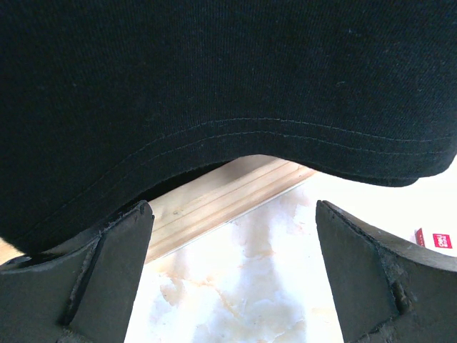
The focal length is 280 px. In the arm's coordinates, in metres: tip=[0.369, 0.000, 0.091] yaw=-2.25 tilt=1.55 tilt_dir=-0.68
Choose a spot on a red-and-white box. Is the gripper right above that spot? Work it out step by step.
Red-and-white box: pixel (440, 242)
Spot straight below the gripper: (247, 262)
Error right in the picture ≈ 0.133 m
Error up in the picture ≈ 0.003 m
Picture right, in the arm's axes = (cos(yaw), sin(yaw)) = (cos(-2.25), sin(-2.25)) = (-0.628, -0.778)
Picture up, in the arm's axes = (-sin(yaw), cos(yaw)) = (0.778, -0.628)
Move = error right · picture right + error up · picture up = 0.133 · (-0.628, -0.778) + 0.003 · (0.778, -0.628) = (-0.081, -0.105) m
Goal = tip + move = (0.369, 0.000) + (-0.081, -0.105) = (0.288, -0.105) m
Length of the move = √((-0.081)² + (-0.105)²) = 0.133 m
Lined up (within 0.02 m)? 0.133 ≥ 0.02, so no
